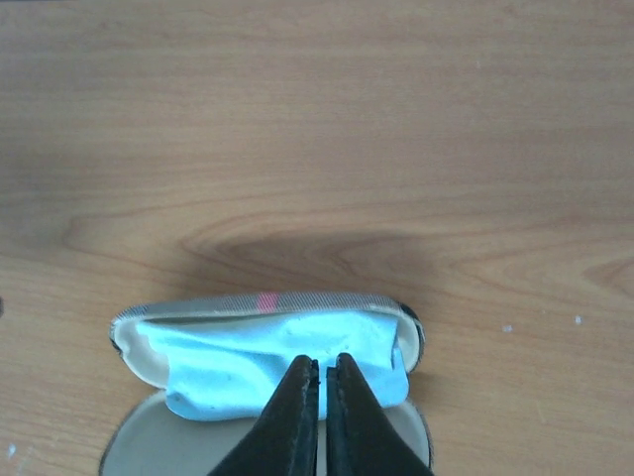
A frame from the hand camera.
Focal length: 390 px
**Question:** how far r the fingers from the light blue cloth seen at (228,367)
**Answer:** 13.0 cm.

